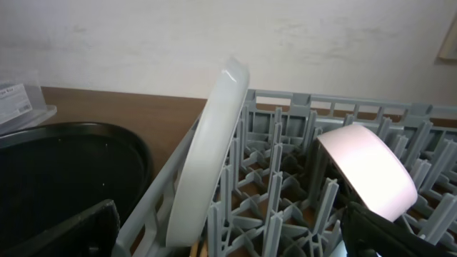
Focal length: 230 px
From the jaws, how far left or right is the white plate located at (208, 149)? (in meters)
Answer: 0.011 to the left
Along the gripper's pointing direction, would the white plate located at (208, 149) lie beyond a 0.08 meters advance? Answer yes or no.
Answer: No.
